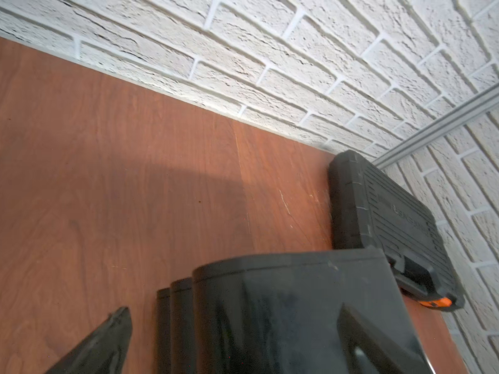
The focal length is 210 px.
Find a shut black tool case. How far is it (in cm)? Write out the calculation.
Location: (395, 227)
Edge pixels: (328, 187), (464, 290)
Size in the image = sqrt((464 - 328)**2 + (290 - 187)**2) = 171 px
Real size ~ 39.8 cm
Distance from the camera = focal length * real size / size in the image = 210 * 39.8 / 171 = 48.9 cm
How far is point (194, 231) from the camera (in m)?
0.31
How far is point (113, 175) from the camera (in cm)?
29.0
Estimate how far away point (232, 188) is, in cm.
38.6
